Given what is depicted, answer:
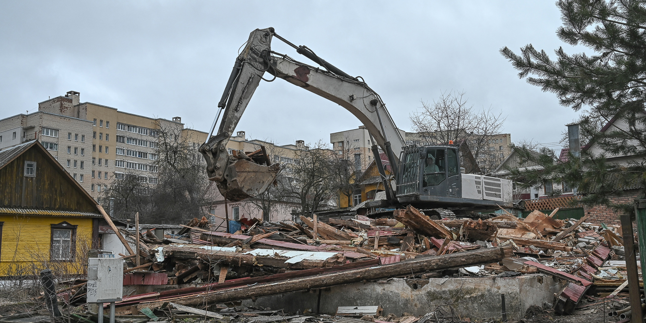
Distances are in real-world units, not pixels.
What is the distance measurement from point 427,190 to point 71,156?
2555 inches

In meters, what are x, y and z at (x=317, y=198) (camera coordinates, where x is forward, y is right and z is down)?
(34.06, -0.34, 2.37)

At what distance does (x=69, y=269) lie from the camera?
13.0m

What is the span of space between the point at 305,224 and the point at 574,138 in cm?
2356

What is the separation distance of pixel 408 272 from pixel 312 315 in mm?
1702

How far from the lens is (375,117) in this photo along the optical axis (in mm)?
15148

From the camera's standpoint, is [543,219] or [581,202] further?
[543,219]

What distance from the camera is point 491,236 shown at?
36.7 feet

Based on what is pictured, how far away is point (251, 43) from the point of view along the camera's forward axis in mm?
12836

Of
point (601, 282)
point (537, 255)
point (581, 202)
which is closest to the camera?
point (581, 202)

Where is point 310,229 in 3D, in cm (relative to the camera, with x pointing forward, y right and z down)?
(1312, -31, 166)

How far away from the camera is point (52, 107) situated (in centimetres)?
6944

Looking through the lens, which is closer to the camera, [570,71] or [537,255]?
[570,71]

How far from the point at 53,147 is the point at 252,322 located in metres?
67.5

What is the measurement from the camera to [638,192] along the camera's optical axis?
25.4 ft

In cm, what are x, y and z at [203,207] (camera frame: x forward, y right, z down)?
(4088, -917, 355)

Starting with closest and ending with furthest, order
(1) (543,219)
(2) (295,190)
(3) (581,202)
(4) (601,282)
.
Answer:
(3) (581,202), (4) (601,282), (1) (543,219), (2) (295,190)

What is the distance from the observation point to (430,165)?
14555 millimetres

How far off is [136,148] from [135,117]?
14.1ft

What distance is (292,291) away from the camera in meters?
8.56

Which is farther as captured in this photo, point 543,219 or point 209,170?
point 543,219

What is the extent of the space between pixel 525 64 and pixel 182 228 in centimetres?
1064

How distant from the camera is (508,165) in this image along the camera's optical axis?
811cm
